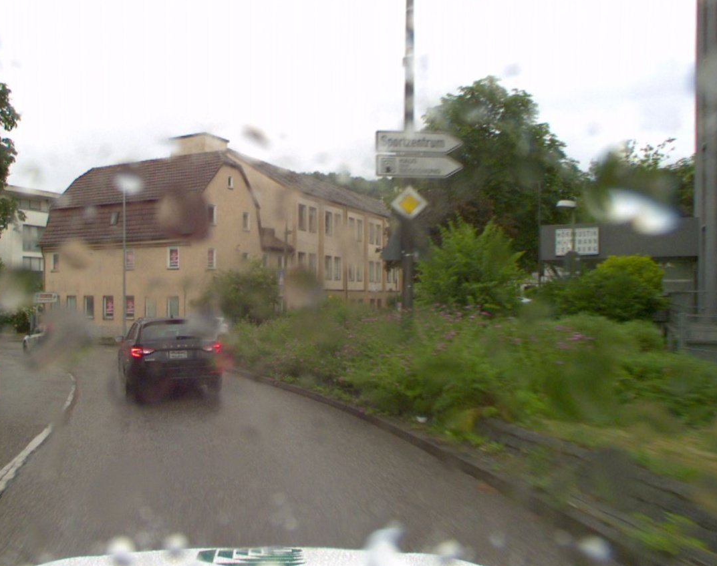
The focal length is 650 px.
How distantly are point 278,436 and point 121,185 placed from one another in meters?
39.6

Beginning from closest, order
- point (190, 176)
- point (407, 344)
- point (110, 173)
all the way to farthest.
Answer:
point (407, 344)
point (190, 176)
point (110, 173)

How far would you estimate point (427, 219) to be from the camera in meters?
27.7

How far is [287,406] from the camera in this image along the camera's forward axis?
9700 millimetres

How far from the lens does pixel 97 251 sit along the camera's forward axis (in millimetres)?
40600

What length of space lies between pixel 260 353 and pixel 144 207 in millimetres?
27673

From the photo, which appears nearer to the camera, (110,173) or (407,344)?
(407,344)

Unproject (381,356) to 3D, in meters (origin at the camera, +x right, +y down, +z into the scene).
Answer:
(0.23, 1.01, 9.21)

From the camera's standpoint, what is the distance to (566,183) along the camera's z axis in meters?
42.9

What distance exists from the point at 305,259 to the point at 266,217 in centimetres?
456

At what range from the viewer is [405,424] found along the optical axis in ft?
25.2

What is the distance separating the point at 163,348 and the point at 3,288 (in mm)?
47452

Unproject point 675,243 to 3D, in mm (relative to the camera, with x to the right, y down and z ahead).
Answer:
(11620, -1423, 27341)

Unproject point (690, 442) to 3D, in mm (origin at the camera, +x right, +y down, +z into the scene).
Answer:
(2462, 1214, 5498)

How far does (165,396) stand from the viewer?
10342 millimetres

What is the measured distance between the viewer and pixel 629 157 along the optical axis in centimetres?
5732

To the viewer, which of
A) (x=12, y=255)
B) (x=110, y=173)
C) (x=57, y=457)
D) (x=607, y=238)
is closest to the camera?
(x=57, y=457)

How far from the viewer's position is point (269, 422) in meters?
8.21

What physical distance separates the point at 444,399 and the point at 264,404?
3.31 m

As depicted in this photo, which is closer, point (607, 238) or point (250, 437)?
point (250, 437)

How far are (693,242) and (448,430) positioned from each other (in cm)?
2350

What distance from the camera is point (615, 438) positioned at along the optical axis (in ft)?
17.3

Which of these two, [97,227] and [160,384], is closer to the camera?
[160,384]
